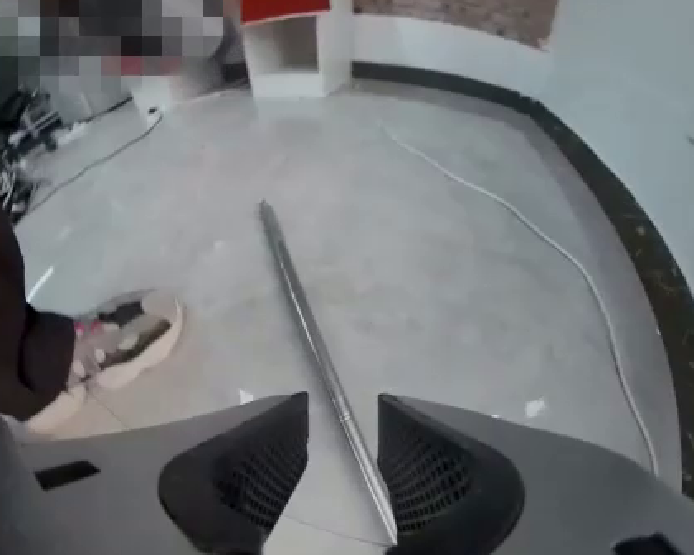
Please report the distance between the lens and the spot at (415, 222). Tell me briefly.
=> Approximately 401mm.
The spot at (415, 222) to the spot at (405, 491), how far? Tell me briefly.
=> It's about 376mm.
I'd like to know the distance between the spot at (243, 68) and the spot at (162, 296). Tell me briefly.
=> About 1570mm apart.
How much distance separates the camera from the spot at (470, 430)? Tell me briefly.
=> I'd estimate 70mm.
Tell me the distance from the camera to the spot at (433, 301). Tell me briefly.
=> About 310mm from the camera.
